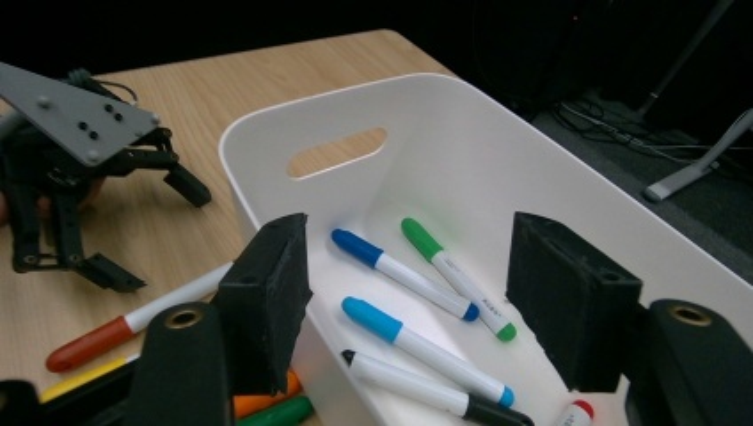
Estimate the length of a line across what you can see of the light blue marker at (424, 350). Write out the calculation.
Actual span ≈ 13.8 cm
Opposite edges: (344, 302), (513, 403)
Span in pixels = sqrt((513 - 344)^2 + (403 - 302)^2) = 197 px
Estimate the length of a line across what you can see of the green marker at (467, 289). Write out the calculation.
Actual span ≈ 13.4 cm
Opposite edges: (403, 219), (512, 338)
Span in pixels = sqrt((512 - 403)^2 + (338 - 219)^2) = 161 px
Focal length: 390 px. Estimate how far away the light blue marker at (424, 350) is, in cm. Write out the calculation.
Distance = focal length * actual span / span in pixels = 390 * 13.8 / 197 = 27.3 cm
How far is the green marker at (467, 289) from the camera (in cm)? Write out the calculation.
Distance = focal length * actual span / span in pixels = 390 * 13.4 / 161 = 32.5 cm
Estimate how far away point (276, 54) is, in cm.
55.8
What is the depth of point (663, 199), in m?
1.522
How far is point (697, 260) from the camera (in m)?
0.192
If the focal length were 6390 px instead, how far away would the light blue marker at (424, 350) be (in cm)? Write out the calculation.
Distance = focal length * actual span / span in pixels = 6390 * 13.8 / 197 = 447.6 cm
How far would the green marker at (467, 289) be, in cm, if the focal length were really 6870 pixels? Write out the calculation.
Distance = focal length * actual span / span in pixels = 6870 * 13.4 / 161 = 571.8 cm
